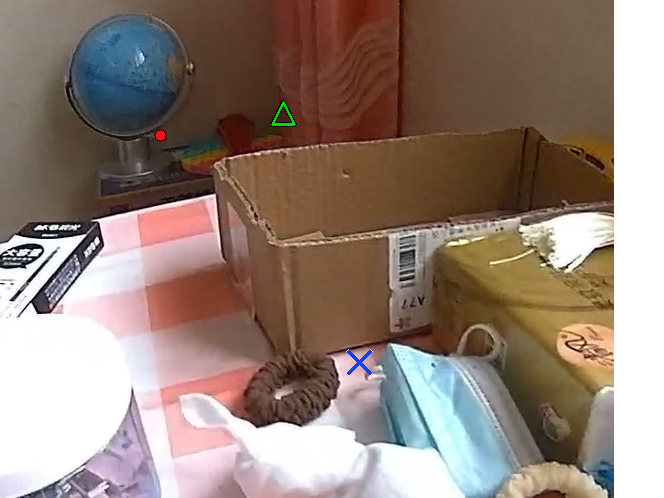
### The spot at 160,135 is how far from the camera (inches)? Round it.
52

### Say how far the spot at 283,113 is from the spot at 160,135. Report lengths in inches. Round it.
12

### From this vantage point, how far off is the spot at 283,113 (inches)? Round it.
44

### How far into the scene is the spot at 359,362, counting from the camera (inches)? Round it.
14

